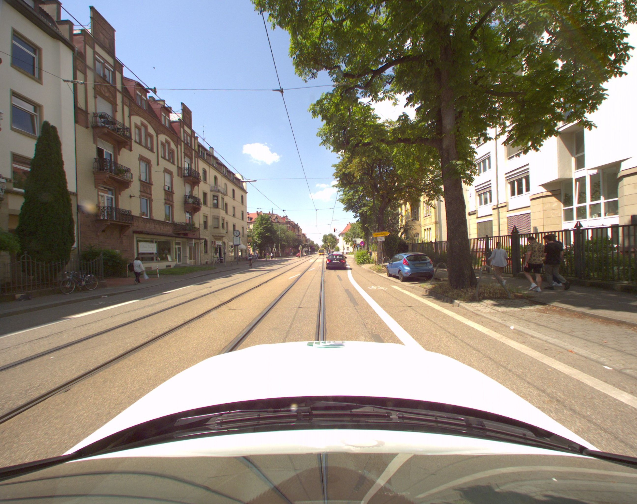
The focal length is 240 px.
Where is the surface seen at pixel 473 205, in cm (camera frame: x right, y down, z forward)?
(1467, -434, 2324)

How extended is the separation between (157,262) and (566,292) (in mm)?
36107

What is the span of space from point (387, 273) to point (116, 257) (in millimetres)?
18630

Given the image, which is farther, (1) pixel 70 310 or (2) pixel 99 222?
(2) pixel 99 222

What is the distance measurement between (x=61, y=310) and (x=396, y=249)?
1410 inches

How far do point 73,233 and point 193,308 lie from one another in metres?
9.24

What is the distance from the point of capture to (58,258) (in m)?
10.4

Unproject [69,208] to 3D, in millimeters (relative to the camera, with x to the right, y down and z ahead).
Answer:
(-11666, -1902, 10980)

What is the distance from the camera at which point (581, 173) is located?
1411 centimetres

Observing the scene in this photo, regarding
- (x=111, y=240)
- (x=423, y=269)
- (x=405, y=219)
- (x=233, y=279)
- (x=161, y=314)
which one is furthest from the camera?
(x=405, y=219)

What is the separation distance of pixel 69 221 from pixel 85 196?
8.84 metres

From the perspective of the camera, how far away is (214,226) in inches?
1445

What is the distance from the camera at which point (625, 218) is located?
38.0ft

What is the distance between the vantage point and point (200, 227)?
110 feet

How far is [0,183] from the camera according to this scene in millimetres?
11819

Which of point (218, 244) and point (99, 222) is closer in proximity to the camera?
point (99, 222)

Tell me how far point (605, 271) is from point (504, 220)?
38.1 feet

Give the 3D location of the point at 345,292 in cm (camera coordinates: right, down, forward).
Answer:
(84, 154, 880)

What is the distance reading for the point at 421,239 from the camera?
118ft

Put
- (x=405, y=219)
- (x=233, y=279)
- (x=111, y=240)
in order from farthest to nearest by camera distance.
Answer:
(x=405, y=219)
(x=111, y=240)
(x=233, y=279)

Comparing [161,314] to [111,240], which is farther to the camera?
[111,240]

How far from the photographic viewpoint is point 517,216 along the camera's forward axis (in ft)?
59.7

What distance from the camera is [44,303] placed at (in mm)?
8266
